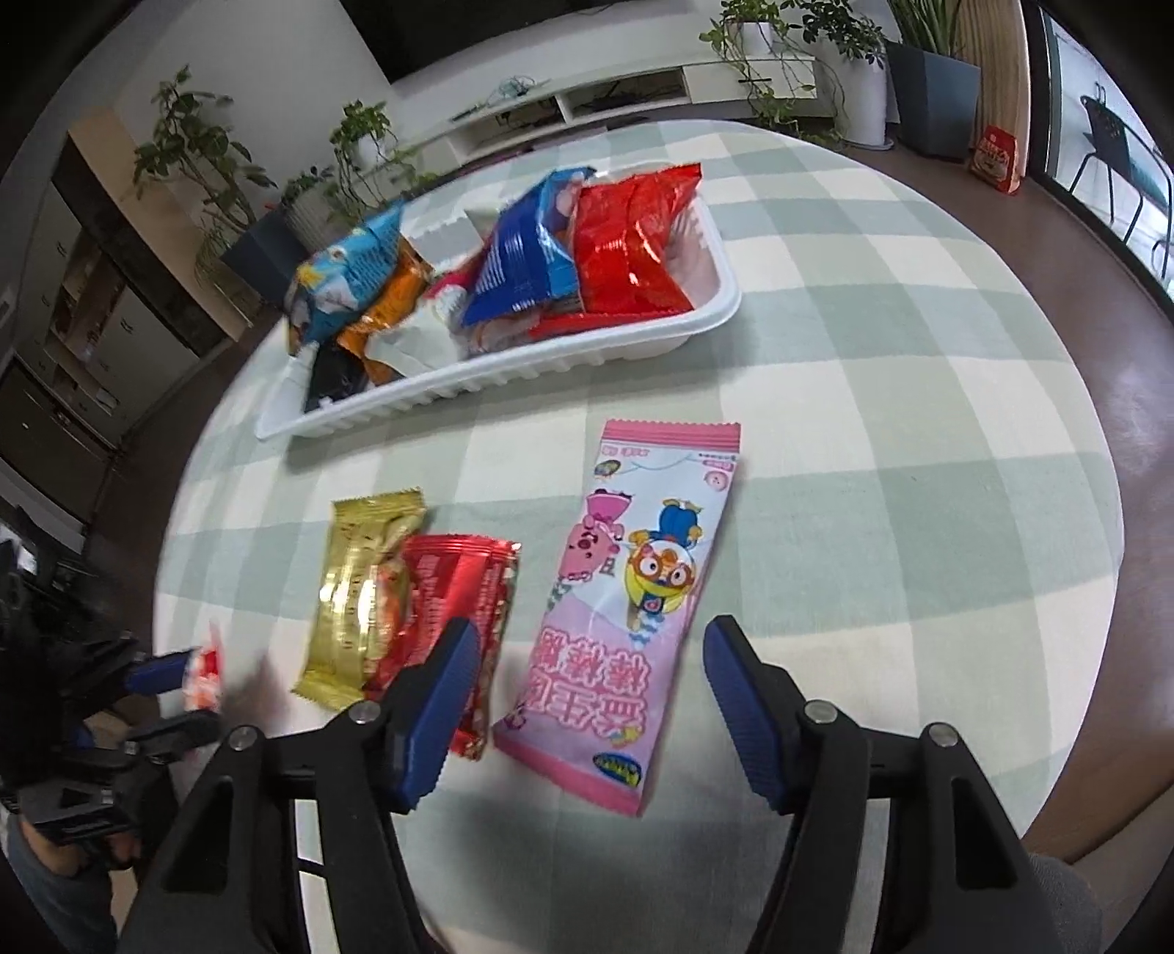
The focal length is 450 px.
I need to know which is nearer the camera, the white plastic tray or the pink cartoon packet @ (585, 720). the pink cartoon packet
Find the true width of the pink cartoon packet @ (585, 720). roughly 4.0 cm
